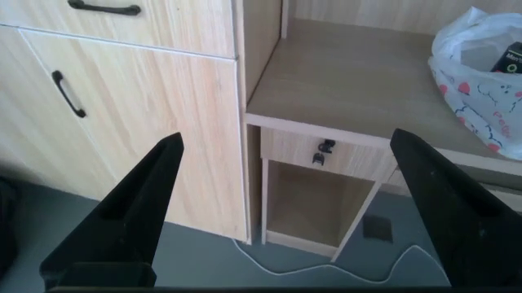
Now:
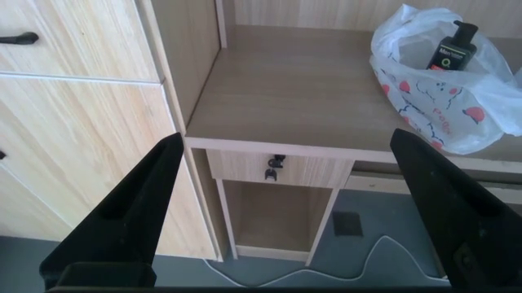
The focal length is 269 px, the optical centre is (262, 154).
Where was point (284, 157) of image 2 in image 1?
[334, 143]
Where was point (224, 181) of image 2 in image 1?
[270, 161]
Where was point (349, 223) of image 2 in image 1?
[380, 228]
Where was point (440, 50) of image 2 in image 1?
[507, 55]
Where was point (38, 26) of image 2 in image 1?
[143, 0]
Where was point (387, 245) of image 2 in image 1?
[417, 254]
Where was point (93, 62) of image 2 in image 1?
[180, 35]
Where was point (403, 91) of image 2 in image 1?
[461, 92]
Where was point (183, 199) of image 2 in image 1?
[229, 174]
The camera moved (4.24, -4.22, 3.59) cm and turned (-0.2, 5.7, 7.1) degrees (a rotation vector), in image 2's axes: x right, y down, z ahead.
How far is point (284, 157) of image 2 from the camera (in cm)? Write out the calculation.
Same point in image 1: (334, 143)
Lens distortion: small
Without the rotation = (334, 143) rotated by (0.2, -5.7, -7.1) degrees = (304, 135)
Shift in y = 135 − 157 = -22 px
Pixels from centre = 135 − 154 = -19 px
Depth = (focal length × move down − pixels from centre × move ahead) / shift = (269 × (-4.22) − (-19) × 3.59) / (-22) = (-1135.18 − (-68.21)) / (-22) = -1066.97 / (-22) = 48.5 cm
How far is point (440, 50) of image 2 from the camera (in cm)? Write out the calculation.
Same point in image 1: (507, 55)
Lens distortion: small
Without the rotation = (507, 55) rotated by (0.2, -5.7, -7.1) degrees = (450, 36)
Shift in y = 36 − 50 = -14 px
Pixels from centre = 36 − 154 = -118 px
Depth = (focal length × move down − pixels from centre × move ahead) / shift = (269 × (-4.22) − (-118) × 3.59) / (-14) = (-1135.18 − (-423.62)) / (-14) = -711.56 / (-14) = 50.8 cm
